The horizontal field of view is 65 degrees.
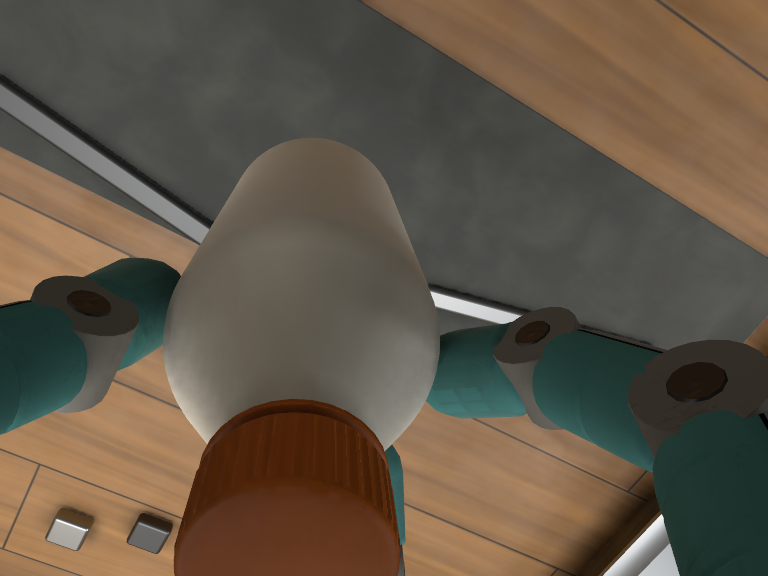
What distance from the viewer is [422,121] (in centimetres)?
45.1

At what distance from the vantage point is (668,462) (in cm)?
8.7

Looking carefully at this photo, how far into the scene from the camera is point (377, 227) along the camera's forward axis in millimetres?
142

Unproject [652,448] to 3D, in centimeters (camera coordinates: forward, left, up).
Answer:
(9.7, -4.3, -2.6)

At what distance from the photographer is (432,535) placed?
2.029 ft

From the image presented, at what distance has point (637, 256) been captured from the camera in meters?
0.500

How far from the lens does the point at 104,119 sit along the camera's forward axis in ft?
1.451

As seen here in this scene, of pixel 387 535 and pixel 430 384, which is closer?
pixel 387 535

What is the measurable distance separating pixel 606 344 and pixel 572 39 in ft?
1.256

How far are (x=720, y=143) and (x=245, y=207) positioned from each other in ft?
1.457

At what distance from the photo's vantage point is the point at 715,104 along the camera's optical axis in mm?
456

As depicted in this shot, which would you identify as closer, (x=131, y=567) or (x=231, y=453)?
(x=231, y=453)

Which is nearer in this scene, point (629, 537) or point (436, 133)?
point (436, 133)

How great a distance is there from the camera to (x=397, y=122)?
1.477 ft

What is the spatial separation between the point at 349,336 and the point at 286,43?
36.6 cm

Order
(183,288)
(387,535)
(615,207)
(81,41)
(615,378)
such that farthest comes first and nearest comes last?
(615,207), (81,41), (183,288), (615,378), (387,535)

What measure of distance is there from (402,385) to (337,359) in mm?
19

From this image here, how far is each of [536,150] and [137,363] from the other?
38.0cm

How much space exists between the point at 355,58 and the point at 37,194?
266 millimetres

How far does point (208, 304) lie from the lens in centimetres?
12.2

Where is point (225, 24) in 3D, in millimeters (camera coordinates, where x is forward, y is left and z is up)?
(420, 110, 184)

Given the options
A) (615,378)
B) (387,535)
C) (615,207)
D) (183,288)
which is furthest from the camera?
(615,207)

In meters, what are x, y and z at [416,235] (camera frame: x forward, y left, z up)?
(0.486, -0.026, 0.042)
